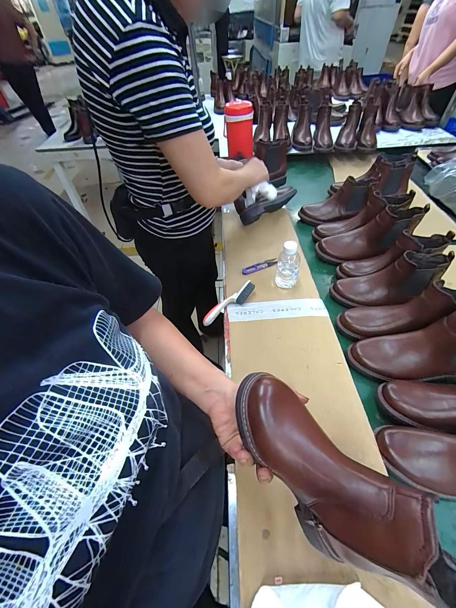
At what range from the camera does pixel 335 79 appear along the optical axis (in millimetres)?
2063

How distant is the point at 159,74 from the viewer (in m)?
0.427

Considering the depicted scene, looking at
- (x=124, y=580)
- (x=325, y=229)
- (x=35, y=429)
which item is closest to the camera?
(x=35, y=429)

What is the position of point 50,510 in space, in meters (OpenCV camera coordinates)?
(-0.117, 0.136, 0.169)

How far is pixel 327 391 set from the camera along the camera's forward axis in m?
0.519

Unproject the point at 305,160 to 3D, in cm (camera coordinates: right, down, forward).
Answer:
(38.4, -71.5, 127.6)

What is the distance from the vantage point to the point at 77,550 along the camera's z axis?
17.6cm

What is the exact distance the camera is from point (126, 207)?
0.737 meters

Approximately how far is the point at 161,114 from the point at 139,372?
0.455 metres

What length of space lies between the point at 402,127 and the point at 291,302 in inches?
53.54

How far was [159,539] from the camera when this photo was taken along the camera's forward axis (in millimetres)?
266

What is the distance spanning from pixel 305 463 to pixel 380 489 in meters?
0.067

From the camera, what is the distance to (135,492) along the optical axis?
0.810 feet

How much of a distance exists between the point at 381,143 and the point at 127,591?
70.10 inches

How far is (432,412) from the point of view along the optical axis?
1.506 feet

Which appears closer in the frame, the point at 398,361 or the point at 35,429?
the point at 35,429

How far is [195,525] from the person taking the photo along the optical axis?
315 millimetres

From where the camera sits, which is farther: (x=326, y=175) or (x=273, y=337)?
(x=326, y=175)

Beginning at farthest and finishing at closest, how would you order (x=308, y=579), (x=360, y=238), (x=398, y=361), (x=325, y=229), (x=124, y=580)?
1. (x=325, y=229)
2. (x=360, y=238)
3. (x=398, y=361)
4. (x=308, y=579)
5. (x=124, y=580)

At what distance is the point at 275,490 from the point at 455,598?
0.763ft

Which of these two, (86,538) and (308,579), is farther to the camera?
(308,579)

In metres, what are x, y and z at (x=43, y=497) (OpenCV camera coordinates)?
(-0.124, 0.130, 0.172)

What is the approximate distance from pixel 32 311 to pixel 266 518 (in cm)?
43.9
